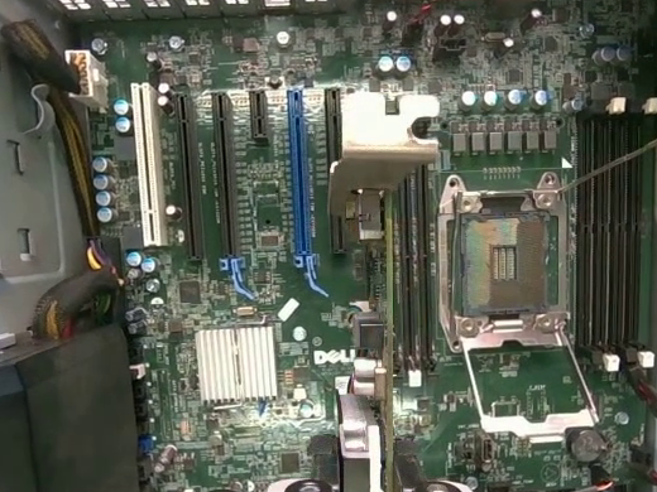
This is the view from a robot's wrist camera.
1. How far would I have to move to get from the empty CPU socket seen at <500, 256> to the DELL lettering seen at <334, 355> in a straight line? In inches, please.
4.5in
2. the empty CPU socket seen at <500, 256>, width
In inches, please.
3.0in
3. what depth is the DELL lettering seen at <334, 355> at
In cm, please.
29.4cm
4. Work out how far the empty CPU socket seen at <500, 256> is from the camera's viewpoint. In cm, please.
29.0cm
